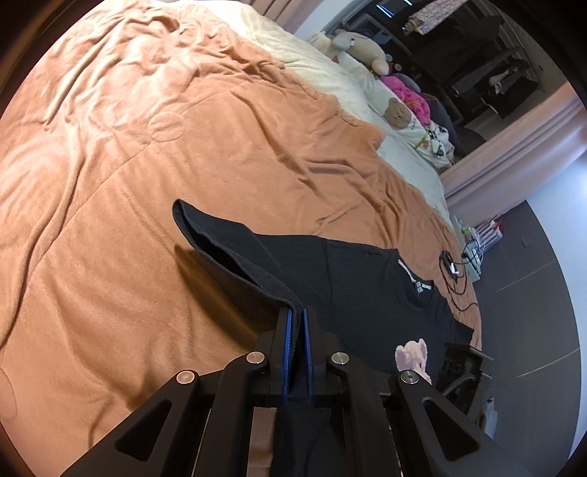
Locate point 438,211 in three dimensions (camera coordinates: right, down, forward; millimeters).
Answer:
(605, -183, 802)

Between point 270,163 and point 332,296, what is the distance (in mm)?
209

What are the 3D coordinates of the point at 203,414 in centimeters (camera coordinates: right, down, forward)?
(-3.3, 5.6, 6.0)

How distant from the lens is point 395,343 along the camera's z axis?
326mm

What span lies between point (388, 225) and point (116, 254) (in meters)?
0.442

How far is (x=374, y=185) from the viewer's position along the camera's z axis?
0.441 meters

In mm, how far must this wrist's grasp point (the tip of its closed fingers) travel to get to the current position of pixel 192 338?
103

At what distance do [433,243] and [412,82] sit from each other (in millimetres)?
1357

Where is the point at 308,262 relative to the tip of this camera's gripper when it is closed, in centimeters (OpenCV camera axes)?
(1.7, -2.5, 15.7)

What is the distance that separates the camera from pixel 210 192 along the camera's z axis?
0.243 m

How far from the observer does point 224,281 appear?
21.0 cm

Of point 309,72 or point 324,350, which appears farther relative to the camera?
point 309,72

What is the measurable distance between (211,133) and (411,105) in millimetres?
1400

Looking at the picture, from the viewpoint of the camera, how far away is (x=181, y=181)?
0.224m

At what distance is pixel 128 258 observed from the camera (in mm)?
161

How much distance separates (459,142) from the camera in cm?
128.7

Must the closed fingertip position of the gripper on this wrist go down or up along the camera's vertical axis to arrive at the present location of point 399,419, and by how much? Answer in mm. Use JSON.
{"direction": "down", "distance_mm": 21}

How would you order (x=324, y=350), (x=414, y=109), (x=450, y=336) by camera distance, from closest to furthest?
(x=324, y=350)
(x=450, y=336)
(x=414, y=109)

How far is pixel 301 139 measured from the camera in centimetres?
36.4

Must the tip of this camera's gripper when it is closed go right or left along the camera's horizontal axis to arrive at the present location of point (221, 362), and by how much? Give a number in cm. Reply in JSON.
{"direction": "left", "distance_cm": 6.4}

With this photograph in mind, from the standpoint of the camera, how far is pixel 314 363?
0.253ft

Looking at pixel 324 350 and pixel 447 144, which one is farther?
pixel 447 144

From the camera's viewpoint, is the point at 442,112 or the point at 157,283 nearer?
the point at 157,283

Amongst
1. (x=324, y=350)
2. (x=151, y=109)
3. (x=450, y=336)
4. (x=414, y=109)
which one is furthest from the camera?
(x=414, y=109)

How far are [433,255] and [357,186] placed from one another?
0.324 m

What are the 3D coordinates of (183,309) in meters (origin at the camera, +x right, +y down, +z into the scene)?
(-0.098, 0.047, 0.177)

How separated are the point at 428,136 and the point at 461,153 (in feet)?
1.399
